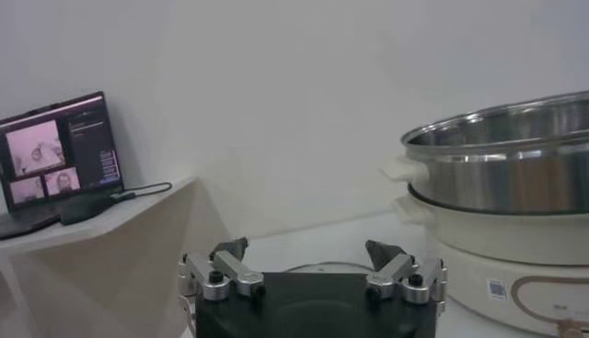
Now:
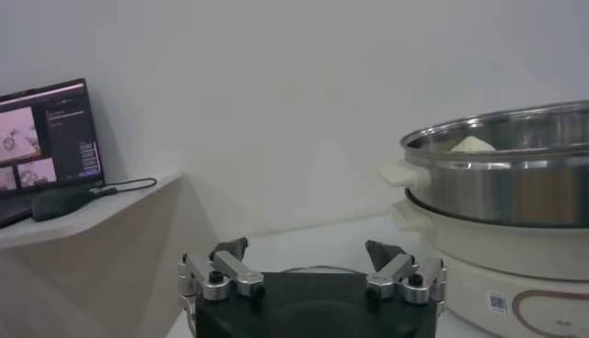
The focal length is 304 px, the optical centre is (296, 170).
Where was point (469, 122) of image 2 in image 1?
[469, 118]
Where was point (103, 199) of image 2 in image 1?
[123, 204]
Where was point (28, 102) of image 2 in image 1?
[53, 116]
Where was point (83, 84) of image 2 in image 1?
[101, 96]
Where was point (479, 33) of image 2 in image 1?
[479, 29]
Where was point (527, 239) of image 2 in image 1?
[522, 226]
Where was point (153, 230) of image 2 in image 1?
[170, 233]
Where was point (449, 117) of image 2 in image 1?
[450, 114]
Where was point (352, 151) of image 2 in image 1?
[359, 150]
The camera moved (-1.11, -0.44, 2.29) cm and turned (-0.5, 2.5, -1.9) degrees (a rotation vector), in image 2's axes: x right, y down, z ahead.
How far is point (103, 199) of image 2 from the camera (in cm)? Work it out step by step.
In image 1: (123, 204)
Lens distortion: small
With the camera's turn undone = (123, 204) rotated by (0.5, -2.5, 1.9) degrees = (104, 196)
Parallax in y = 196 − 199 = -3 px, too small to triangulate
Estimated depth ≈ 55.8 cm
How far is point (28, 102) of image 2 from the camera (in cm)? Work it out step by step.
In image 1: (53, 116)
Lens distortion: small
With the camera's turn undone = (53, 116) rotated by (0.5, -2.5, 1.9) degrees = (32, 103)
Parallax in x = 32 − 28 = 4 px, too small to triangulate
Estimated depth ≈ 71.2 cm
